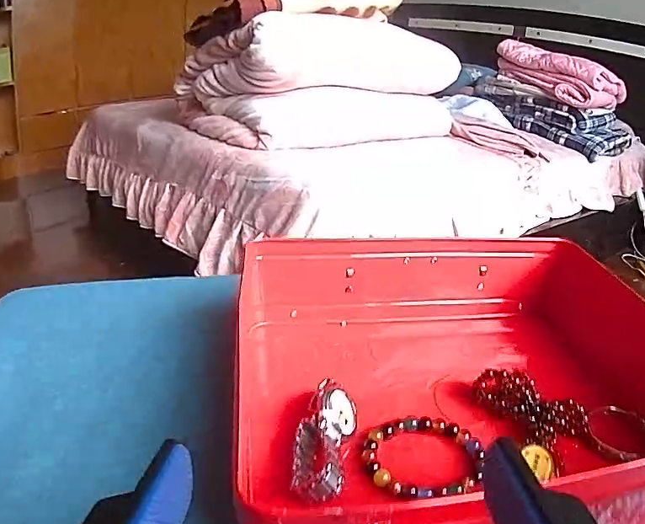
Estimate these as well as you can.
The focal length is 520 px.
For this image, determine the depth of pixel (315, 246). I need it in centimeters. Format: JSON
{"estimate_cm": 35}
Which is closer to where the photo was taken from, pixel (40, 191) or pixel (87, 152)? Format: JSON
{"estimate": "pixel (87, 152)"}
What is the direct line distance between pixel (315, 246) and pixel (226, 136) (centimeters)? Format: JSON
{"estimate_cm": 91}
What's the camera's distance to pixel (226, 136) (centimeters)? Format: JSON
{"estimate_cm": 119}
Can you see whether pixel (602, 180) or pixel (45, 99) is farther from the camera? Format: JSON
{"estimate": "pixel (45, 99)"}
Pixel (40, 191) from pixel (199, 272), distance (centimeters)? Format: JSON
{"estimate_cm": 213}
